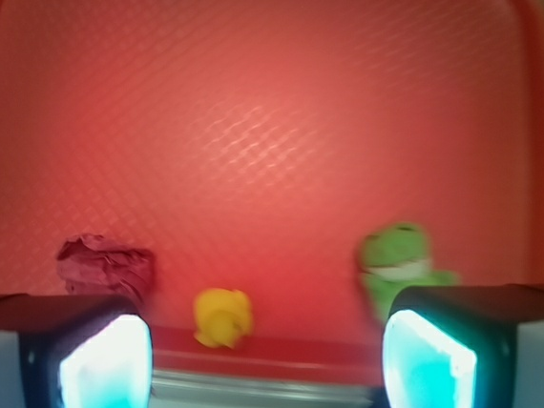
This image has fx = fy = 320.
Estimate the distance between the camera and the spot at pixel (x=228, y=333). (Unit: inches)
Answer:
It's 6.7in away.
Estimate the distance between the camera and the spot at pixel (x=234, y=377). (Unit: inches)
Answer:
It's 7.0in away.
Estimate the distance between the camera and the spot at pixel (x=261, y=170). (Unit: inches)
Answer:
It's 7.8in away.
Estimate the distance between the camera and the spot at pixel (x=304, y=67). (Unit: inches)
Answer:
It's 8.0in away.
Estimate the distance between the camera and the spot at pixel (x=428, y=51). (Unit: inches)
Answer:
It's 8.2in away.
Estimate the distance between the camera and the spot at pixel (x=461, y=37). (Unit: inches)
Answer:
It's 8.3in away.
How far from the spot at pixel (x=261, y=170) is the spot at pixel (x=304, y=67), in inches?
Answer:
Estimated: 2.9in.
